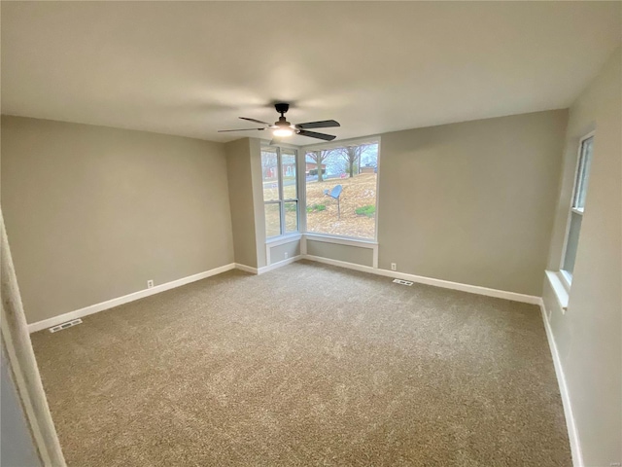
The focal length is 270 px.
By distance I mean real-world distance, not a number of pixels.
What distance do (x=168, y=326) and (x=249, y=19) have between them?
9.62 feet

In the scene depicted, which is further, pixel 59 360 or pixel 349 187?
pixel 349 187

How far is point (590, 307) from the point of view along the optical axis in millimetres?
1582

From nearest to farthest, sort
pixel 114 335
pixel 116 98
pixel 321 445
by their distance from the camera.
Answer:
pixel 321 445
pixel 116 98
pixel 114 335

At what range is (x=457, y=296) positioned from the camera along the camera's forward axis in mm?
3586

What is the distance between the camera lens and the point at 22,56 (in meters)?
1.57

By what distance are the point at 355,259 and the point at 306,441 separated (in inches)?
132

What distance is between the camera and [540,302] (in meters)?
3.22

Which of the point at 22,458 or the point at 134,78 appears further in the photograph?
the point at 134,78

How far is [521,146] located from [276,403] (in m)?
3.69

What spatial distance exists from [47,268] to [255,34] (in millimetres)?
3376

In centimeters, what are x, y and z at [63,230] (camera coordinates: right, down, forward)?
(-281, -4, 307)

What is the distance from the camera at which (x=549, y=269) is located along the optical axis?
119 inches

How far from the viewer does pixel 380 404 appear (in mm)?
1900

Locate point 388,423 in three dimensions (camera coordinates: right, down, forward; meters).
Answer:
(0.50, 1.23, 1.75)

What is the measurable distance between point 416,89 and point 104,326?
396cm

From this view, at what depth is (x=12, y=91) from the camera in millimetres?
2080

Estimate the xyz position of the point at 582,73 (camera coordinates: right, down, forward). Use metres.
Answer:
(1.96, -1.16, 1.95)

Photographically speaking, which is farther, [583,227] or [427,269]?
[427,269]

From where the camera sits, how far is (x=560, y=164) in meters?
2.95

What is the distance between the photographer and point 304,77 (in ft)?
6.46

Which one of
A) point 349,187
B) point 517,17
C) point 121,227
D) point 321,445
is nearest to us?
point 517,17

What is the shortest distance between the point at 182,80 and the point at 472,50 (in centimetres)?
194
